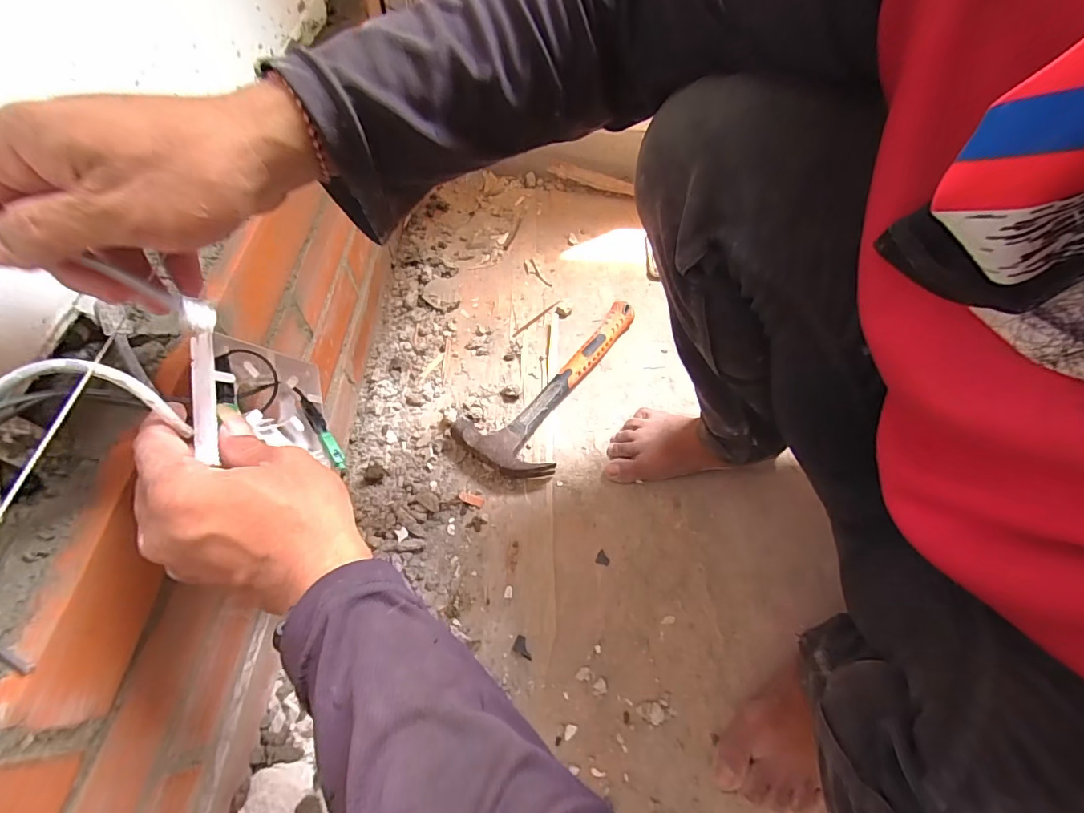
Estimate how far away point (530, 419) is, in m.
0.605
